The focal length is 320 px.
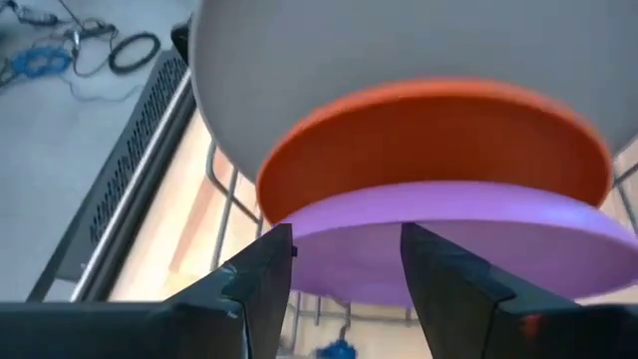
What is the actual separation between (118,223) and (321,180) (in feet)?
0.934

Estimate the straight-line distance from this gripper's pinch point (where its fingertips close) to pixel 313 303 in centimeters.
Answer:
21.2

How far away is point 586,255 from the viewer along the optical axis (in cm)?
13.4

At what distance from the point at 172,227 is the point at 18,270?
1429 millimetres

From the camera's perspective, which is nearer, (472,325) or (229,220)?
(472,325)

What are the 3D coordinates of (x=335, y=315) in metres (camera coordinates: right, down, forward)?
(0.012, 0.120, 0.291)

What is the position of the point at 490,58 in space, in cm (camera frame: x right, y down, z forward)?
(10.5, -7.7, 19.9)

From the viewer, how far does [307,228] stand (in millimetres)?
122

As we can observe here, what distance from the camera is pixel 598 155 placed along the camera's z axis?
0.140m

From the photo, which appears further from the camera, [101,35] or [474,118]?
[101,35]

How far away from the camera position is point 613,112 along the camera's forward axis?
7.83 inches

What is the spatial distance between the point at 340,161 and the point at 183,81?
38.5 centimetres

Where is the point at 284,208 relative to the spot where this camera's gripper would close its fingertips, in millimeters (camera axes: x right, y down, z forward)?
(-32, -3, 81)

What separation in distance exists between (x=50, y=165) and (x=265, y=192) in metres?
1.906

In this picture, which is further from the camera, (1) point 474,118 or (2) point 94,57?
(2) point 94,57

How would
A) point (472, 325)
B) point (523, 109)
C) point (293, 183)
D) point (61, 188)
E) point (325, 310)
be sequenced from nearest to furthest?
1. point (472, 325)
2. point (523, 109)
3. point (293, 183)
4. point (325, 310)
5. point (61, 188)

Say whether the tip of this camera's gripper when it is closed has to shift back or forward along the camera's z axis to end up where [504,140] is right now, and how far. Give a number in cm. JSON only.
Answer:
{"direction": "forward", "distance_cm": 3.9}

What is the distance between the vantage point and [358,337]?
28.1cm

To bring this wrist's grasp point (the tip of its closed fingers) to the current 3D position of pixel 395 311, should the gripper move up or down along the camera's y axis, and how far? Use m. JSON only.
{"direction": "down", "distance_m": 0.096}

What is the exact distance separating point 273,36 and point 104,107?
1.937m

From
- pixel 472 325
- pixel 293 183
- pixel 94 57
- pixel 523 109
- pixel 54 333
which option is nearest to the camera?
pixel 54 333

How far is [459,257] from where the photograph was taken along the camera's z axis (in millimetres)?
79

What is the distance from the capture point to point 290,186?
18.3 cm

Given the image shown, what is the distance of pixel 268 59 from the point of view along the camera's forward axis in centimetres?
20.1

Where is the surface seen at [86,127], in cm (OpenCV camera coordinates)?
(-122.8, -28.8, 166.8)

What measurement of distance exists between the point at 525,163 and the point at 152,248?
1.163 ft

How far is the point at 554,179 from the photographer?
16.1 centimetres
